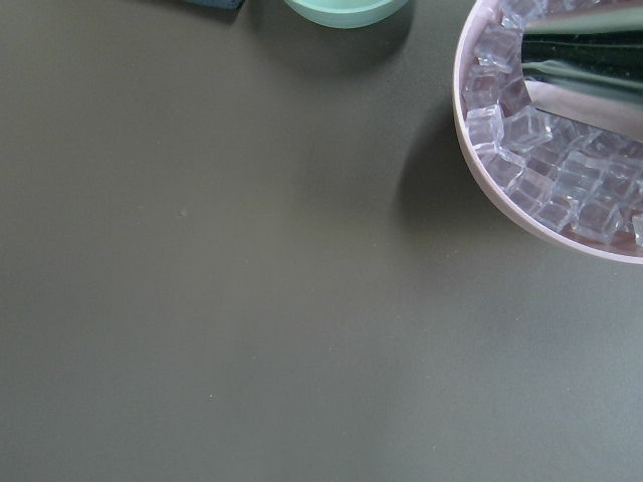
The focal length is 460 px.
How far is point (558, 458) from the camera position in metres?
0.320

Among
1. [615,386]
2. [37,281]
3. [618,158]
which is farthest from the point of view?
[37,281]

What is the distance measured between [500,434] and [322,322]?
148 millimetres

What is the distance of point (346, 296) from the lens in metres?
0.349

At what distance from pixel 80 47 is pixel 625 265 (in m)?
0.467

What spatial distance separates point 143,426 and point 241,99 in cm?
26.6

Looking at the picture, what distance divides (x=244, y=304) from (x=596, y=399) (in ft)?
0.852

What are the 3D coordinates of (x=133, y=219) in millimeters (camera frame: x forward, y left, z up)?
(374, 153, 16)

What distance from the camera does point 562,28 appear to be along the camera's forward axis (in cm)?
26.5

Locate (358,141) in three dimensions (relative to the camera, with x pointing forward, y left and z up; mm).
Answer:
(363, -28, 77)

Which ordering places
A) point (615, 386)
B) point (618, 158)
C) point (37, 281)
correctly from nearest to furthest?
point (618, 158) → point (615, 386) → point (37, 281)

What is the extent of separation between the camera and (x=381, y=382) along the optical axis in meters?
0.339

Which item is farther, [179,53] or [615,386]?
[179,53]

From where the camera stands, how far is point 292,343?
34.9 centimetres

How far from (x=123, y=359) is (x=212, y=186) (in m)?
0.152

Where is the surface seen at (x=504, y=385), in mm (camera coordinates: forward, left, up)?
(330, -129, -103)

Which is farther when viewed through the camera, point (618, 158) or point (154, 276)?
point (154, 276)

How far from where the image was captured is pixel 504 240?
0.342m

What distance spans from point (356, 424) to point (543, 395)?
0.437ft

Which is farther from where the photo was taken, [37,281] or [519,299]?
[37,281]

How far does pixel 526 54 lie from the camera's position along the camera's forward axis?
0.275 meters

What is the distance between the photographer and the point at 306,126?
369 millimetres

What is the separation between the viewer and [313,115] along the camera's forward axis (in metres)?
0.369
